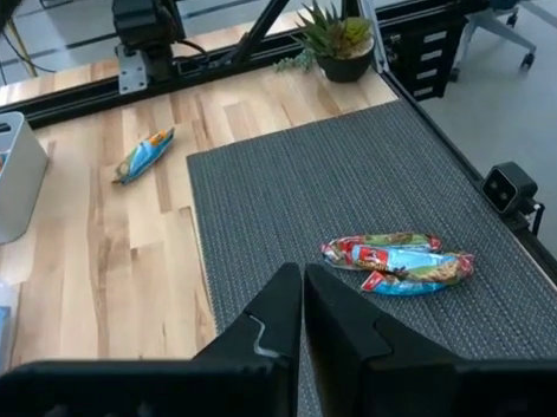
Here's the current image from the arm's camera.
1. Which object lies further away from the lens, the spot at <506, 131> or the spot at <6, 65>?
The spot at <6, 65>.
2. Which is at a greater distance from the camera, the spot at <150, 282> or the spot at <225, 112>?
The spot at <225, 112>.
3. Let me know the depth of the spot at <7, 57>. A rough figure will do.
101 inches.
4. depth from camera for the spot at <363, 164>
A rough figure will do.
21 inches.
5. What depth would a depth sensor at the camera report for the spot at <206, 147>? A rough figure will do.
24 inches.
